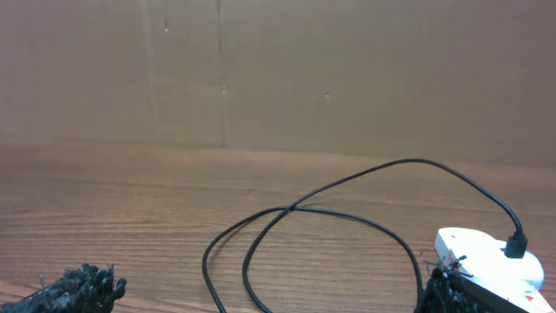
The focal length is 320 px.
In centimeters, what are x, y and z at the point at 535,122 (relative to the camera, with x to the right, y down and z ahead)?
(45.3, -6.0, 57.4)

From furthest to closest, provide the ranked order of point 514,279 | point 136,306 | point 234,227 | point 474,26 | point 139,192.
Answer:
point 474,26 > point 139,192 > point 234,227 > point 136,306 > point 514,279

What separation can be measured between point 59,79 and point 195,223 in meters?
0.461

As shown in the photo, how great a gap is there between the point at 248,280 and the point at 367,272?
5.06 inches

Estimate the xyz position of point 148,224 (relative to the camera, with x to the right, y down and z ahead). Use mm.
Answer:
(-169, 89, 417)

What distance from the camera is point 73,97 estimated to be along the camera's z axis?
0.646 meters

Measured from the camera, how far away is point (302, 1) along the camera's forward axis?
53.9 centimetres

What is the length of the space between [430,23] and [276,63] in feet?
0.855

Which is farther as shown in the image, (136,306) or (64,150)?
(64,150)

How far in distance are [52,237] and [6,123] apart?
1.525 feet

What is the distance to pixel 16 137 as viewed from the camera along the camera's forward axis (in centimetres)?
69.1

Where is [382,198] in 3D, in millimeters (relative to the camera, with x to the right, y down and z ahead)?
(156, 64, 487)

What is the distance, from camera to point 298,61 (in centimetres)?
57.7

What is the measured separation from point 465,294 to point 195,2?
0.593 metres

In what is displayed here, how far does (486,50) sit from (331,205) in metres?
0.369

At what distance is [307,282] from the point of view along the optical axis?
33.5 cm

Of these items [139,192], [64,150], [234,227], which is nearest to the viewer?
[234,227]

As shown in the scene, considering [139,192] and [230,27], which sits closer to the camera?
[139,192]

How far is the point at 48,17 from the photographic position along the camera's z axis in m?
0.591

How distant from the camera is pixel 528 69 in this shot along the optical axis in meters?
0.543

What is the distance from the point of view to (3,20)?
601mm

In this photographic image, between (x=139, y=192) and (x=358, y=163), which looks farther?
(x=358, y=163)

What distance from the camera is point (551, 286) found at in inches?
13.24
